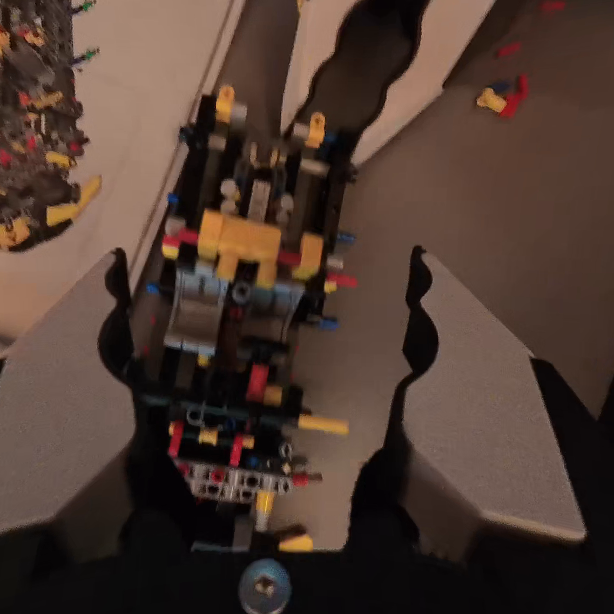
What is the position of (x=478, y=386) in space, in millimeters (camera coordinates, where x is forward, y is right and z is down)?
(85, 31, 14)

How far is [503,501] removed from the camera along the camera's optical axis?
67mm

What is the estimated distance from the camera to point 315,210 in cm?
23.6

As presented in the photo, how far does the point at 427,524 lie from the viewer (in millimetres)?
74

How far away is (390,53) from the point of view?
0.26 m

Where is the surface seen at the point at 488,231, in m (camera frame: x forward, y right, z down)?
(0.265, 0.105, -0.046)

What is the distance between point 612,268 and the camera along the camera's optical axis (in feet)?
0.92

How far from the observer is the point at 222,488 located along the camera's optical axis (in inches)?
7.86

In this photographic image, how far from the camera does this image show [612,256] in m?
0.28

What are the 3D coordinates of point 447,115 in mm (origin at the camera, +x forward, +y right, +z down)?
(266, 83, -118)

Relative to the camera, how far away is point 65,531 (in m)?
0.06

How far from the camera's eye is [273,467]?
20.1cm
